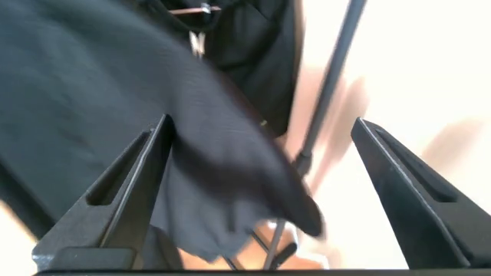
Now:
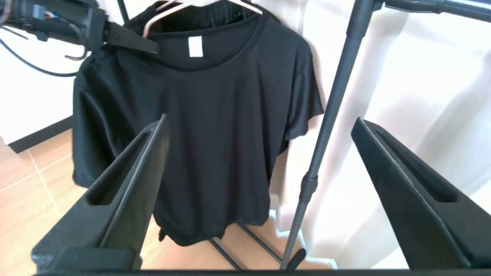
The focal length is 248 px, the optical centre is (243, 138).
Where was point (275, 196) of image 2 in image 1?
hidden
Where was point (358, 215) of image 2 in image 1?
[356, 212]
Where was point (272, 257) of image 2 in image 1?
[261, 247]
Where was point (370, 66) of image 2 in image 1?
[387, 34]
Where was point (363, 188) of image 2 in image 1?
[364, 181]
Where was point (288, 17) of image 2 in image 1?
out of view
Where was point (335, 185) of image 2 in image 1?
[334, 175]
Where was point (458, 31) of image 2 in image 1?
out of view
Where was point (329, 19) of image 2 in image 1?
out of view
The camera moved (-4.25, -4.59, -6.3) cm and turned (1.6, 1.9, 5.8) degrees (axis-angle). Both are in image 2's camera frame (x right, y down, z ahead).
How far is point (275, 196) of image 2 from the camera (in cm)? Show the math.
In image 1: hidden, so can't triangulate
Depth by eye ≈ 116.0 cm
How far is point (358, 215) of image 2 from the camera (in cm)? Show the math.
In image 1: (356, 212)
Lens distortion: small
Without the rotation = (356, 212) rotated by (-1.6, -1.9, -5.8) degrees = (354, 207)
Disparity in y = 207 - 215 = -8 px, too small to triangulate
Depth by eye ≈ 86.0 cm
